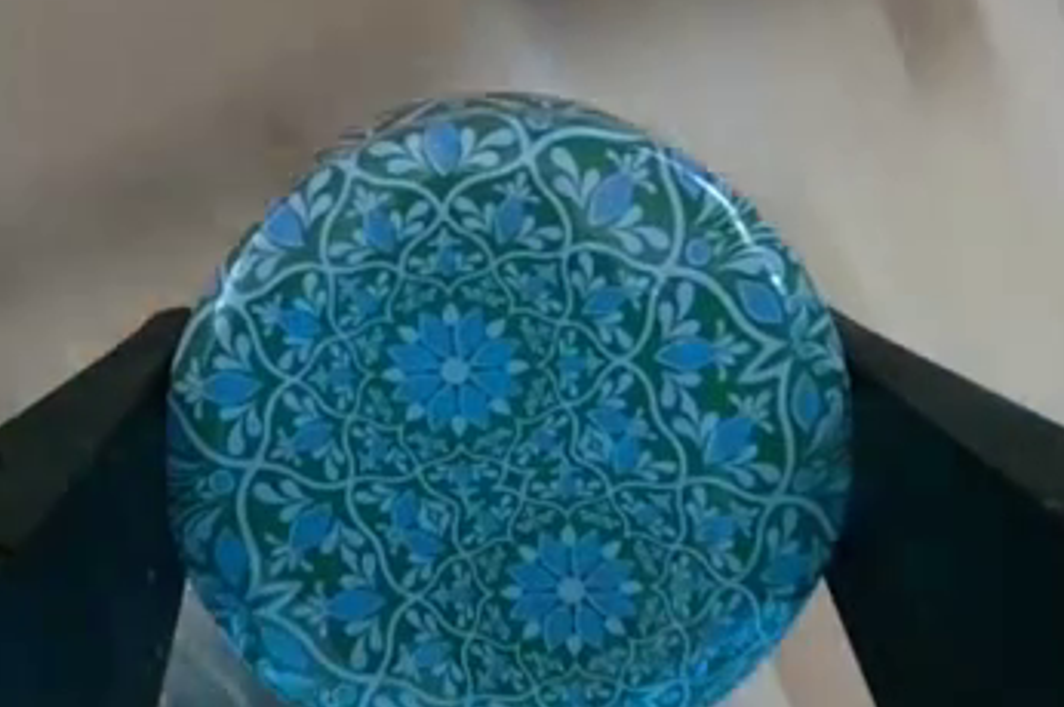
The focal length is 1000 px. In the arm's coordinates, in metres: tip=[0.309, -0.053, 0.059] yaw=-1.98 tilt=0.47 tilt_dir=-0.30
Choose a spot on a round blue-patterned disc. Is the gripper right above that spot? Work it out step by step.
Round blue-patterned disc: at (502, 422)
Going straight down, the gripper lands at: (502, 384)
Error right in the image: about -0.001 m
Error up in the image: about -0.002 m
Image right, in the arm's axes = (cos(yaw), sin(yaw)) = (cos(-1.98), sin(-1.98)) = (-0.398, -0.917)
Image up, in the arm's axes = (-sin(yaw), cos(yaw)) = (0.917, -0.398)
Move = error right * image right + error up * image up = -0.001 * (-0.398, -0.917) + (-0.002) * (0.917, -0.398) = (-0.001, 0.002) m
Target = tip + move = (0.309, -0.053) + (-0.001, 0.002) = (0.308, -0.051) m
Length of the move = sqrt((-0.001)^2 + 0.002^2) = 0.002 m
Lined up (within 0.02 m)? 0.002 < 0.02, so yes
